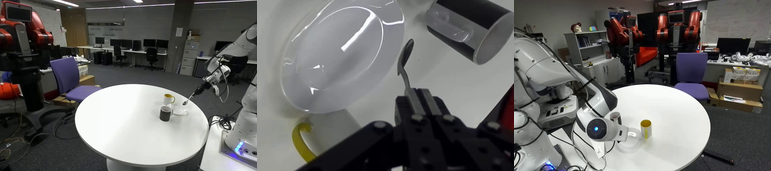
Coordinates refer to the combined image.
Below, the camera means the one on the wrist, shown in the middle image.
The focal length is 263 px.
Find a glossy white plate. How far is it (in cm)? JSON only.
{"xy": [339, 50], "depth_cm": 34.6}
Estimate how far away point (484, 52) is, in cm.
41.7
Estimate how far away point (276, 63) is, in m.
0.302
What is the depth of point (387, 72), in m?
0.427
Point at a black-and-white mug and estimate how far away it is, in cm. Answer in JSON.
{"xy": [471, 10], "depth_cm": 37.4}
